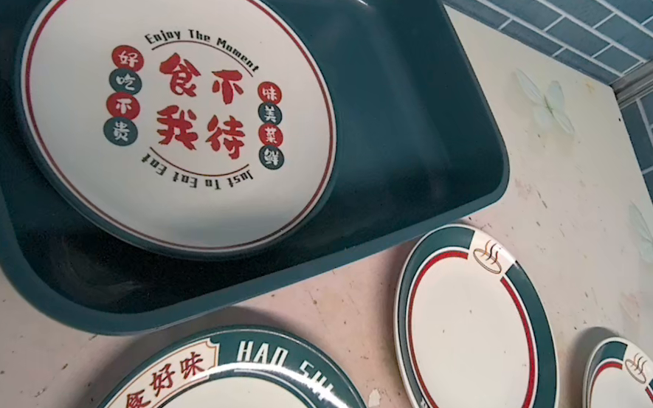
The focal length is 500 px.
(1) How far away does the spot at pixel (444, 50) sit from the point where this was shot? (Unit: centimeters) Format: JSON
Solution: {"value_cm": 43.0}
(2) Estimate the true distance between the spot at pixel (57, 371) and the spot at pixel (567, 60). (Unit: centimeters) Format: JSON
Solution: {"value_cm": 75.9}
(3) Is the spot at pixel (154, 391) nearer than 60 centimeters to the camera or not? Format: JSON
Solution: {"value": true}
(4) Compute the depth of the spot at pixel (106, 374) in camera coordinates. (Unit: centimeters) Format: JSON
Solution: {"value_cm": 27.8}
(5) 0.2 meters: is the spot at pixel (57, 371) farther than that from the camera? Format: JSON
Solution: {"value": true}
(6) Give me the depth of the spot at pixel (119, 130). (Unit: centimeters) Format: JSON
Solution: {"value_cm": 30.9}
